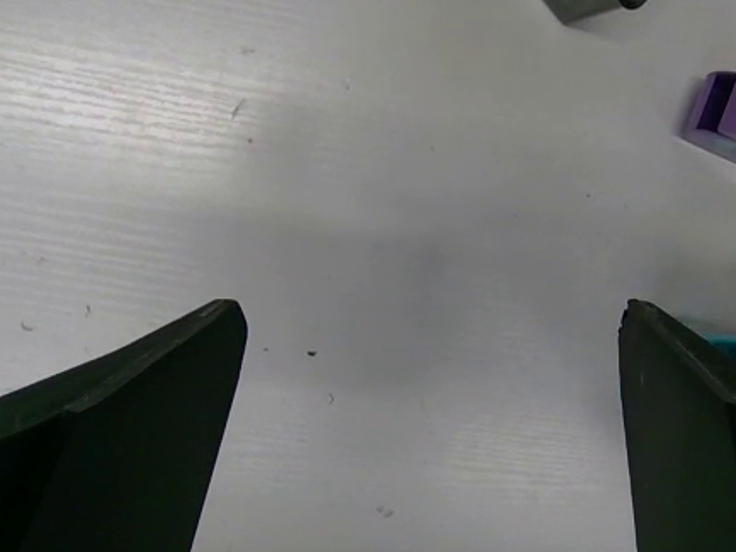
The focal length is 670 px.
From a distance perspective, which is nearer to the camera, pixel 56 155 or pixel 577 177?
pixel 56 155

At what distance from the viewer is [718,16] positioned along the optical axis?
321mm

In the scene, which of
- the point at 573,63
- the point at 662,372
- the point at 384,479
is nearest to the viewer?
the point at 662,372

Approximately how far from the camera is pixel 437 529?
1.161 ft

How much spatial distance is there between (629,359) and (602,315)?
0.734 ft

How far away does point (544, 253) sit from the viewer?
13.09 inches

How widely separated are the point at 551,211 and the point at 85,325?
22.4 cm

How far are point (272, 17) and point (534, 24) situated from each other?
123 millimetres

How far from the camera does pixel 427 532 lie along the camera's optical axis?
353mm

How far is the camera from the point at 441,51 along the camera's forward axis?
0.307 metres

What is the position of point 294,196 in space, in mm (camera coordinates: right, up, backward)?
(-33, 37, -310)

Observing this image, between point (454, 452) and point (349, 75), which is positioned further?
point (454, 452)

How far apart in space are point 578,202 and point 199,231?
0.184 meters

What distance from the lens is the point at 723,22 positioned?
32.2 centimetres

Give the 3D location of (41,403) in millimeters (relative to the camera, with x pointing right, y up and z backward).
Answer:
(-42, -16, -91)

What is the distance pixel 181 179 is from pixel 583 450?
9.80 inches

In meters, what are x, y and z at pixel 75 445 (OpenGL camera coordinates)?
(-0.035, -0.021, -0.086)

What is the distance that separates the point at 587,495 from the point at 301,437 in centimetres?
16.1

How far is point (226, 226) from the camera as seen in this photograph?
309 millimetres

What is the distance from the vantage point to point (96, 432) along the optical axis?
0.090 metres

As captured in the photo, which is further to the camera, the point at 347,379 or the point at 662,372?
the point at 347,379

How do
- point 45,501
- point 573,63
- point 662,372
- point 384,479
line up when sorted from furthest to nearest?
point 384,479
point 573,63
point 662,372
point 45,501

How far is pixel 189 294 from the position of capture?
1.025 feet
